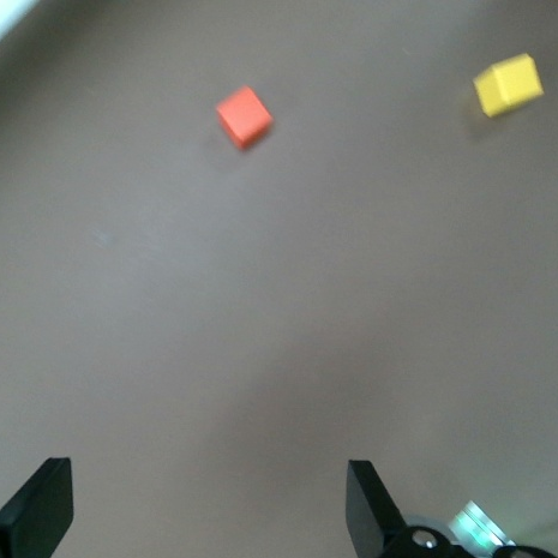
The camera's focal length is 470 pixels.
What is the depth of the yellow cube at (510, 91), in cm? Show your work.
Real size ≈ 5.9 cm
Endpoints: (500, 63), (516, 107)
Apparent size = sqrt((516 - 500)^2 + (107 - 63)^2) = 47 px
Distance = focal length * real size / apparent size = 470 * 5.9 / 47 = 59.0 cm
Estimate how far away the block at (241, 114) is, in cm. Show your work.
Real size ≈ 6.4 cm
Endpoints: (228, 96), (258, 138)
Apparent size = sqrt((258 - 228)^2 + (138 - 96)^2) = 52 px
Distance = focal length * real size / apparent size = 470 * 6.4 / 52 = 57.8 cm
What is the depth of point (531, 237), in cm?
64.2
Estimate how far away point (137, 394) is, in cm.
64.2
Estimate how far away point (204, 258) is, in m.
0.635
